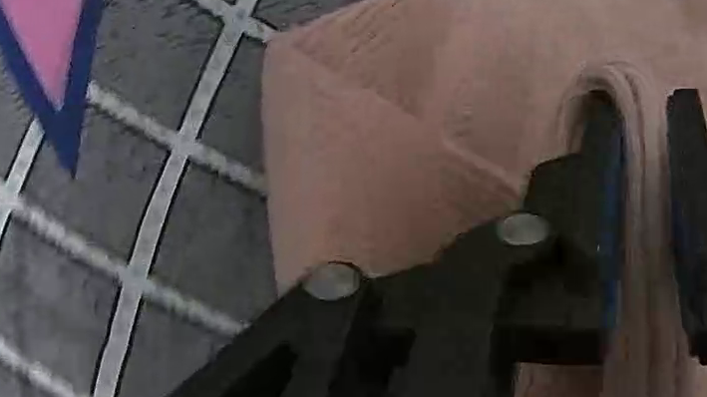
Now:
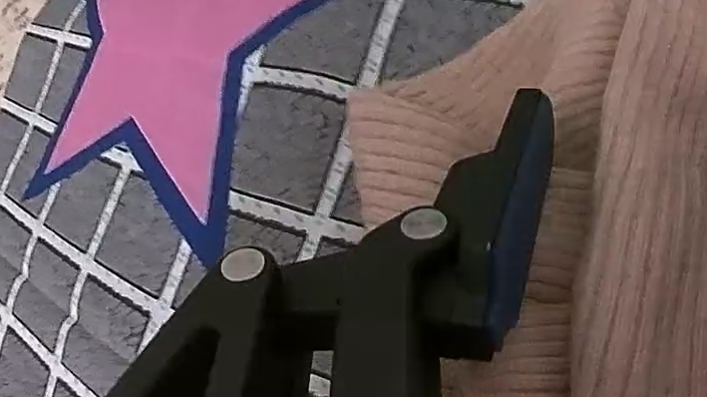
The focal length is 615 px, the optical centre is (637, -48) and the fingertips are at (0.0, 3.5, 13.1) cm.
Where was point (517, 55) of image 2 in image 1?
[400, 31]
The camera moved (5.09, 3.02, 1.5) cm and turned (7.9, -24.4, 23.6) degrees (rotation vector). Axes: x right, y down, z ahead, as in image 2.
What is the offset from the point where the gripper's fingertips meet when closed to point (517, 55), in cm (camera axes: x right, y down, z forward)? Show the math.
Match in image 1: (400, 31)
Lens distortion: significant, but it mostly cancels in the depth
With the camera's turn undone = (400, 31) rotated by (-7.9, 24.4, -23.6) degrees = (730, 146)
Parallax in x = 730 - 517 = 213 px
Pixels from centre = 730 - 637 = 93 px
Depth = (focal length * move right - pixels from centre * move ahead) / parallax = (615 * 5.09 - 93 * 1.5) / 213 = (3130.35 - 139.5) / 213 = 2990.85 / 213 = 14.0 cm
Right of the camera = (x - centre x) * depth / focal length = (517 - 637) * 14.0 / 615 = -2.7 cm
Down from the camera = (y - centre y) * depth / focal length = (55 - (-48)) * 14.0 / 615 = 2.3 cm
From the fingertips = (right, down, depth) - fingertips = (-2.7, 2.3, 14.0) - (0.0, 3.5, 13.1) = (-2.7, -1.2, 0.9) cm
Would the fingertips close on that exact spot? maybe
